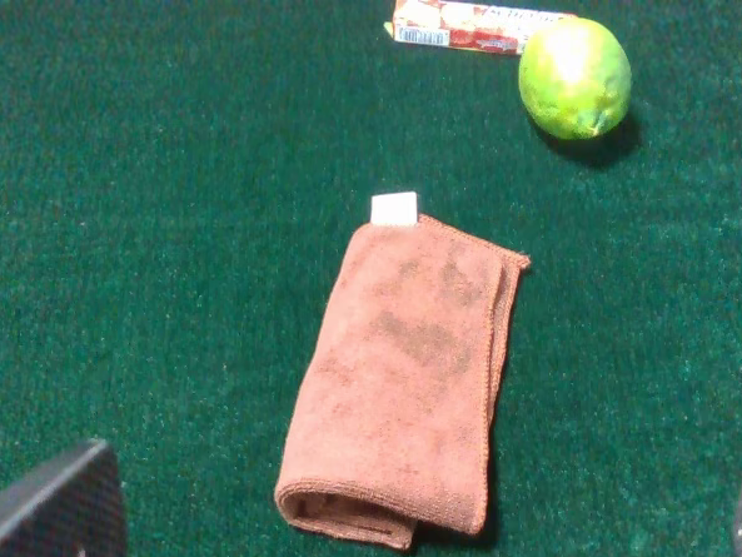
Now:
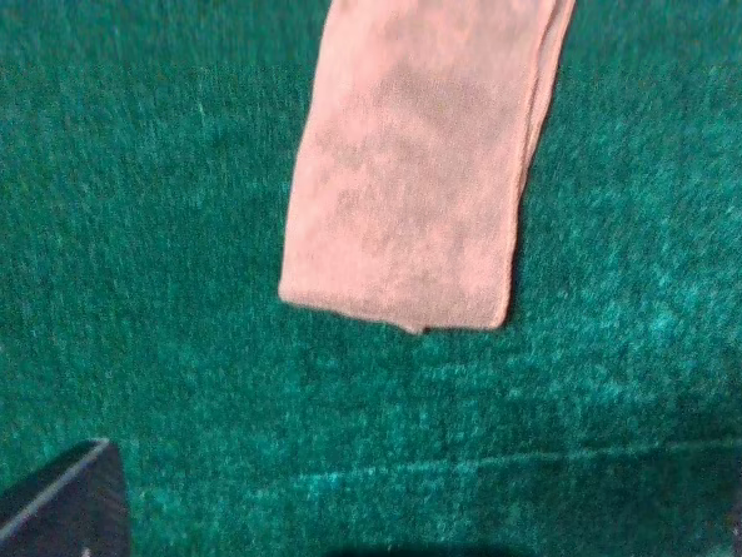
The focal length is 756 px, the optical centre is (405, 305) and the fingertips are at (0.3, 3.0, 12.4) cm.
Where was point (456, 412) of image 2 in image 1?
out of view
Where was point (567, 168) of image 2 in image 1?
[528, 408]
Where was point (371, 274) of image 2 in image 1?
[359, 461]
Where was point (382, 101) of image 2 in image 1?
[371, 336]
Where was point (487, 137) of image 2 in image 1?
[456, 369]
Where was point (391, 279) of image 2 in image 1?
[377, 466]
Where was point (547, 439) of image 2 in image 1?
out of view
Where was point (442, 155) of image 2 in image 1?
[420, 380]
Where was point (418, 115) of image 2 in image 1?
[399, 349]
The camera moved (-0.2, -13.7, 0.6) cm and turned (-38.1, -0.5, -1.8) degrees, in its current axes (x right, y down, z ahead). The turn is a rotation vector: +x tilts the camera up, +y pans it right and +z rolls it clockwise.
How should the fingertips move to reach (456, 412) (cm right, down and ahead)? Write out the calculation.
Same point in image 1: out of view, so can't triangulate
Depth by eye ≈ 34.3 cm
Right of the camera = (x − centre x) × depth / focal length = (456 − 405) × 34.3 / 756 = 2.3 cm
Down from the camera = (y − centre y) × depth / focal length = (412 − 305) × 34.3 / 756 = 4.9 cm
From the fingertips = (right, down, depth) − fingertips = (2.3, 4.9, 34.3) − (0.3, 3.0, 12.4) = (2.0, 1.9, 21.9) cm
Between the fingers? no
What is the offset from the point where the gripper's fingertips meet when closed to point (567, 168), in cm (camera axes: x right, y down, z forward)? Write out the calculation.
Same point in image 1: (528, 408)
Lens distortion: small
Corrected for the turn = (528, 408) rotated by (38.1, 0.5, 1.8) degrees = (559, -133)
Parallax in y = -133 − 168 = -301 px
Pixels from centre = -133 − 305 = -438 px
Depth = (focal length × move down − pixels from centre × move ahead) / parallax = (756 × (-13.7) − (-438) × 0.6) / (-301) = (-10357.2 − (-262.8)) / (-301) = -10094.4 / (-301) = 33.5 cm
Right of the camera = (x − centre x) × depth / focal length = (567 − 405) × 33.5 / 756 = 7.2 cm
Down from the camera = (y − centre y) × depth / focal length = (168 − 305) × 33.5 / 756 = -6.1 cm
From the fingertips = (right, down, depth) − fingertips = (7.2, -6.1, 33.5) − (0.3, 3.0, 12.4) = (6.9, -9.1, 21.1) cm
Between the fingers? no
